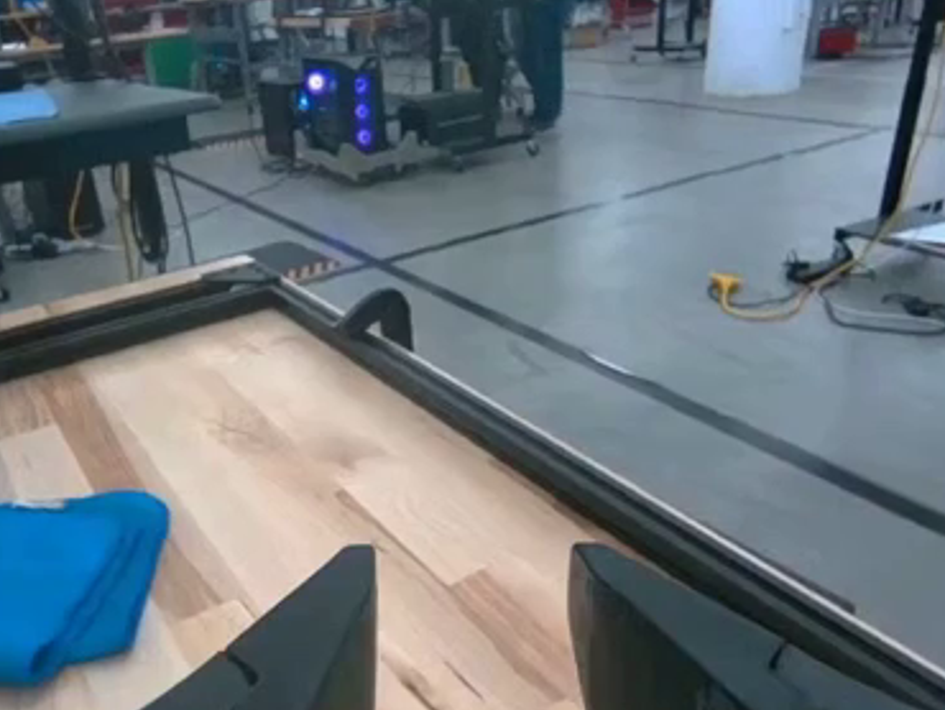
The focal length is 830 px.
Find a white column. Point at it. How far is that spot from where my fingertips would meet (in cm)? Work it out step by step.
Where the fingertips would meet: pixel (473, 572), depth ≈ 10.9 cm
White column: pixel (775, 8), depth ≈ 542.2 cm
Forward = object depth - fingertip depth = 542.2 - 10.9 = 531.3 cm
Right of the fingertips ≈ 250.9 cm
Down from the fingertips ≈ -280.1 cm
Distance = √(forward² + right² + down²) = √(531.3² + 250.9² + (-280.1)²) = 650.9 cm
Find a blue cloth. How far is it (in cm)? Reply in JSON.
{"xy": [37, 108], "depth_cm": 108.2}
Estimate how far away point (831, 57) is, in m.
6.497
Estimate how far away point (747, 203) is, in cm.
407.2
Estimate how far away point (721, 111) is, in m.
5.659
